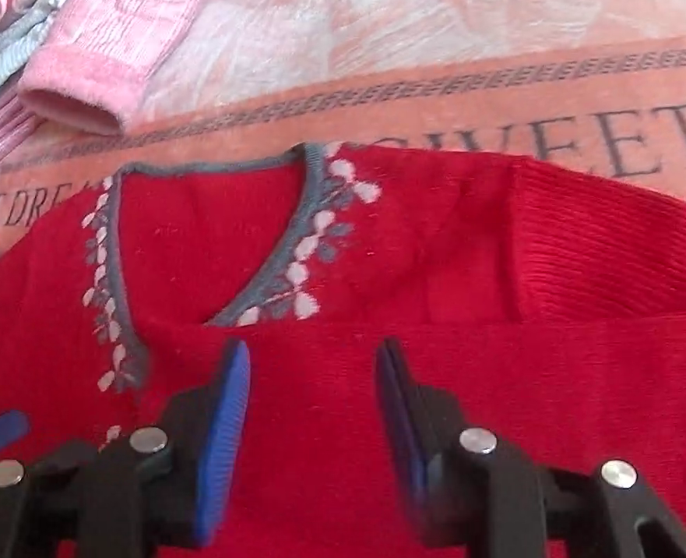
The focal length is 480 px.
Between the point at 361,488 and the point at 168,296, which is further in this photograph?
the point at 168,296

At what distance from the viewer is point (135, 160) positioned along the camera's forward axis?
318mm

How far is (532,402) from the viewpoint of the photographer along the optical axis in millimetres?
167

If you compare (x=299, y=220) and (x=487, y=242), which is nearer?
(x=487, y=242)

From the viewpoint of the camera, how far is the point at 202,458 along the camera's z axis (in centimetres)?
7.8

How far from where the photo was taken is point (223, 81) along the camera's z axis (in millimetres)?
329

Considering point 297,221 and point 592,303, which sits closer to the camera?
point 592,303

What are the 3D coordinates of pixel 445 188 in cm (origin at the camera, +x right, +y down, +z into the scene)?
(4.9, -4.2, 22.0)

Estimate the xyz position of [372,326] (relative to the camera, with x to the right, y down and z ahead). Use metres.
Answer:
(0.012, 0.020, 0.198)

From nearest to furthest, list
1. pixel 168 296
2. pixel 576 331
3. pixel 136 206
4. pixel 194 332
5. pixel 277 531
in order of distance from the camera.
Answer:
pixel 576 331
pixel 277 531
pixel 194 332
pixel 168 296
pixel 136 206

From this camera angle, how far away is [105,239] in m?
0.30

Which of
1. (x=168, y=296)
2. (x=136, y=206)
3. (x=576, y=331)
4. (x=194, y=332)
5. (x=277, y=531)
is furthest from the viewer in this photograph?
(x=136, y=206)

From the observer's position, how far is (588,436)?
0.510 feet

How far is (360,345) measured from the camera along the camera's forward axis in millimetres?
195

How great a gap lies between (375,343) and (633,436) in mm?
111

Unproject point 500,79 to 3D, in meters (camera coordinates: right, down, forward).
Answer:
(0.090, -0.110, 0.241)

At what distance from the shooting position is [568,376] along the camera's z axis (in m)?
0.16

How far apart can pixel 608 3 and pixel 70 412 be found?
42.7 cm

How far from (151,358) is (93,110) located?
25.2 cm

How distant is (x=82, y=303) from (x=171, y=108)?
0.17 m

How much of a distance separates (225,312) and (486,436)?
0.580 feet

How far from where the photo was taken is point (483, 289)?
0.19 meters

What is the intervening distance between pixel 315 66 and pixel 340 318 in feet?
0.60
